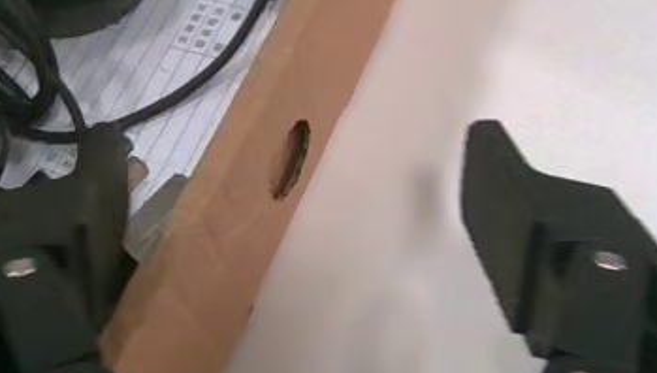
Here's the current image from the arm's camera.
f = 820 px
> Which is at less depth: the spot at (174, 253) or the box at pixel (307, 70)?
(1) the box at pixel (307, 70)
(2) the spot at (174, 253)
2
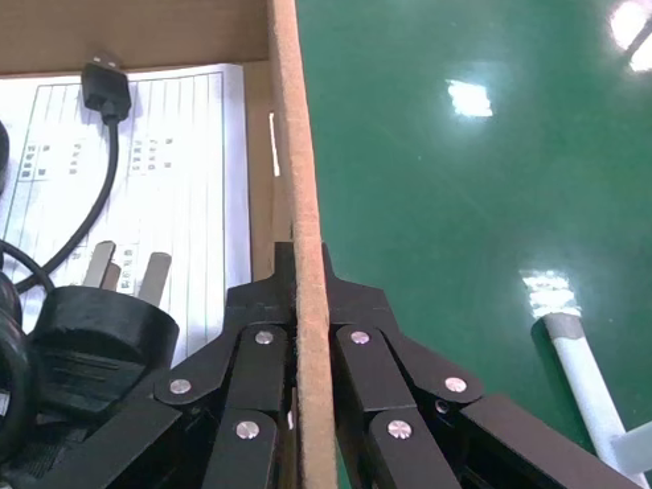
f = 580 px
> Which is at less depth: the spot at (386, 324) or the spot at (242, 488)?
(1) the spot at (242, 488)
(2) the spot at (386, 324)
1
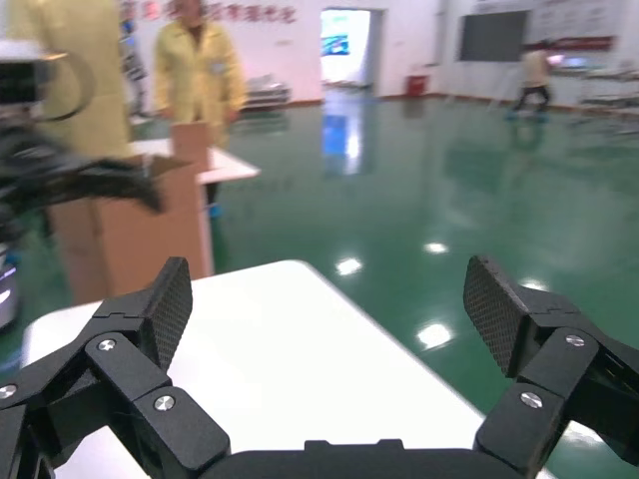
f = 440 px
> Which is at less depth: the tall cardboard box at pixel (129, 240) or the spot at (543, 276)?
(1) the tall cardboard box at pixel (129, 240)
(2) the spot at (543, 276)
1
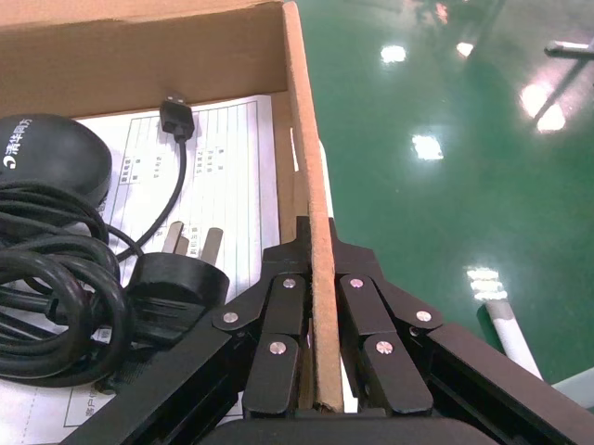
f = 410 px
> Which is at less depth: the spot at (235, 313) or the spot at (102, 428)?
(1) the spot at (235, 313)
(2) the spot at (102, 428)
2
